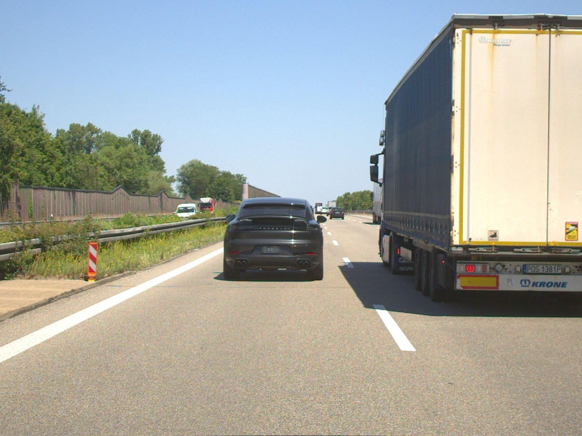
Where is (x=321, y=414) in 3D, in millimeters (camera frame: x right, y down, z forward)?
(220, 1396, 8903)

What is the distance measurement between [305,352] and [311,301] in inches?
254

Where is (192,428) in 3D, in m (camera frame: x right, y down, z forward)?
(-0.65, 1.40, 8.31)

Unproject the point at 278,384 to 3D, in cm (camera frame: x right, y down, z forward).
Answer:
(-11, 137, 1034)

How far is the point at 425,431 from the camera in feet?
27.1

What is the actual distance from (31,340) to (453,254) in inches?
267

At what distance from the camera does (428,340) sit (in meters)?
13.8

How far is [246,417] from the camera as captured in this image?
8.71 metres

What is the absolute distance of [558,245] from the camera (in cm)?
1534

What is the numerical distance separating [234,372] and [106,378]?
117 centimetres

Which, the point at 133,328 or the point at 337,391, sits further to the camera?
the point at 133,328

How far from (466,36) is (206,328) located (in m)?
5.16

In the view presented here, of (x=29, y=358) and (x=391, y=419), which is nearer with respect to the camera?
(x=391, y=419)

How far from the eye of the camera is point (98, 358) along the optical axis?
39.4ft

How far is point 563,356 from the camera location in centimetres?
1243

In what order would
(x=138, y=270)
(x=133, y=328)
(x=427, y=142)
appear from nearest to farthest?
(x=133, y=328) → (x=427, y=142) → (x=138, y=270)

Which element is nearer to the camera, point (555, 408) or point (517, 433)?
point (517, 433)

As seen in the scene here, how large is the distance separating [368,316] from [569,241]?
9.35ft

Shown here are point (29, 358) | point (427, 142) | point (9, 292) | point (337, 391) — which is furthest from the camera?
point (427, 142)

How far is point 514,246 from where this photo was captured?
49.9 feet

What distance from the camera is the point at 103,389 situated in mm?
10114

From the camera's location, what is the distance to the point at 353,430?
328 inches

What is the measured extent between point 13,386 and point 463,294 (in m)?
9.00
